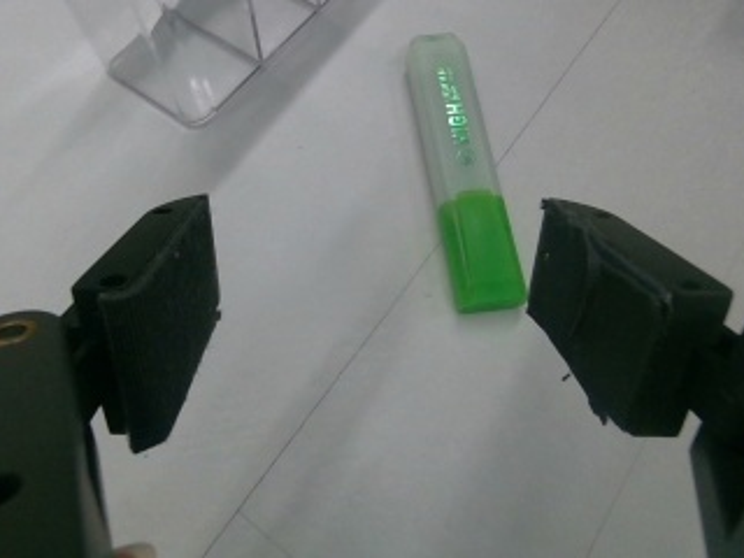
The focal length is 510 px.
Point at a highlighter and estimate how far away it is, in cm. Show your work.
Position in the image: (473, 219)
Opposite edges: (428, 179), (494, 165)
Span in the image = sqrt((494 - 428)**2 + (179 - 165)**2) = 67 px
Actual span ~ 2.5 cm
Distance = focal length * actual span / span in the image = 510 * 2.5 / 67 = 19.0 cm
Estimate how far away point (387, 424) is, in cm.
16.5
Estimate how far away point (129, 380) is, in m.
0.079
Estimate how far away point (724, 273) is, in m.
0.183
